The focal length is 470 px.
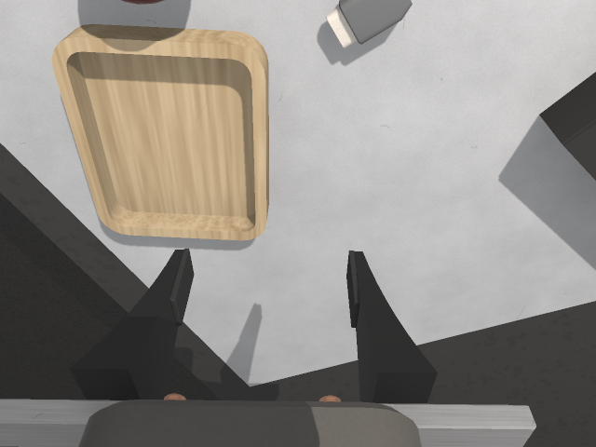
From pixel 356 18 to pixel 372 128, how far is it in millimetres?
57

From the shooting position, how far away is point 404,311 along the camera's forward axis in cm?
31.4

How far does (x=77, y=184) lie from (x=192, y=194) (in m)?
0.063

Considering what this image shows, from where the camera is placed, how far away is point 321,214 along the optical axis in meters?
0.262

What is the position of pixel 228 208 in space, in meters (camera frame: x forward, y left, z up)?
(0.257, 0.038, 0.008)

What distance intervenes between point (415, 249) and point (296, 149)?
3.82 inches

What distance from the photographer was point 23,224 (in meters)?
1.343

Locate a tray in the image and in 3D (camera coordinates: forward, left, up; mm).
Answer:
(170, 128), at (226, 61, 46)

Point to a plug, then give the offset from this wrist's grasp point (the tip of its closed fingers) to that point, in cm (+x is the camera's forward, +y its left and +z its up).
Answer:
(365, 19), offset (2.6, -3.6, 9.3)

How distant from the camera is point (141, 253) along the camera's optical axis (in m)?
0.286

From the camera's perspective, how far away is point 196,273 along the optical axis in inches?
11.64

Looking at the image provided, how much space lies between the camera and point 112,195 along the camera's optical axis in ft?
0.814

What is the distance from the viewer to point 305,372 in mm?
364

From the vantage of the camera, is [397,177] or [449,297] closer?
[397,177]

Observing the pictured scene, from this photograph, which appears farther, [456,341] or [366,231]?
[456,341]

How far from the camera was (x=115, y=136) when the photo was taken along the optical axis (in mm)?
230

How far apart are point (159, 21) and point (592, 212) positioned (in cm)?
24.0

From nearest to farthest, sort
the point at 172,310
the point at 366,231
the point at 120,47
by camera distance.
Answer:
the point at 172,310
the point at 120,47
the point at 366,231

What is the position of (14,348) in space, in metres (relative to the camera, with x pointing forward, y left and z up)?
(1.746, 1.058, -0.467)
